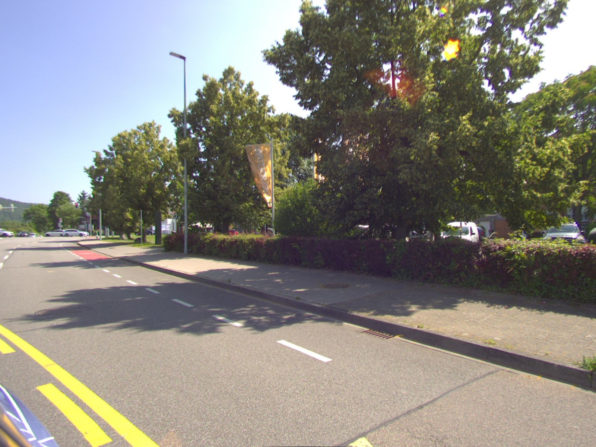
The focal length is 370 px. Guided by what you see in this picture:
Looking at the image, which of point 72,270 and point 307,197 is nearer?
point 307,197

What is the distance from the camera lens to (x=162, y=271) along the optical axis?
13543 mm

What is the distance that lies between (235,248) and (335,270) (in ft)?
19.6

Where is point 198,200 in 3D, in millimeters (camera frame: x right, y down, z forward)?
(-5167, -1144, 19533)

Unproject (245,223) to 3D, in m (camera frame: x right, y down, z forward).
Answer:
(-2.98, -0.01, 21.45)

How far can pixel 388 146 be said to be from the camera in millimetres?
11849

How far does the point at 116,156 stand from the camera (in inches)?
1331

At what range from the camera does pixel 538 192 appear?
8.46 meters

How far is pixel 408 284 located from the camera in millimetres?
8606

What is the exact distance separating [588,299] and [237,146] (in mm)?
16324

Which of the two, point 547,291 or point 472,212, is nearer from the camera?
point 547,291

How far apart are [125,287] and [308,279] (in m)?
4.90

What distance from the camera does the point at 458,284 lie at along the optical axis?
25.8 feet

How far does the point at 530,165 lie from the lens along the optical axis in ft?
27.7

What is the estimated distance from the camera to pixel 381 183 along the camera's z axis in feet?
34.6

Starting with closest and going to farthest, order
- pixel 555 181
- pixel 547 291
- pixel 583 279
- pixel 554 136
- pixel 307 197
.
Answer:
1. pixel 583 279
2. pixel 547 291
3. pixel 555 181
4. pixel 554 136
5. pixel 307 197

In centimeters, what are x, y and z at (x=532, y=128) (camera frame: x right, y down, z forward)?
(561, -221, 869)

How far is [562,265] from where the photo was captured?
6.29 meters

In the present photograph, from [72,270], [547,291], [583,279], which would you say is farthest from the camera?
[72,270]

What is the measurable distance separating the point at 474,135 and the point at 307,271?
5973 mm

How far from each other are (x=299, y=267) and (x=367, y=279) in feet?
10.6

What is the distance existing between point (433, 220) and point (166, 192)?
29.8 m

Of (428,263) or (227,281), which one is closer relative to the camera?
(428,263)
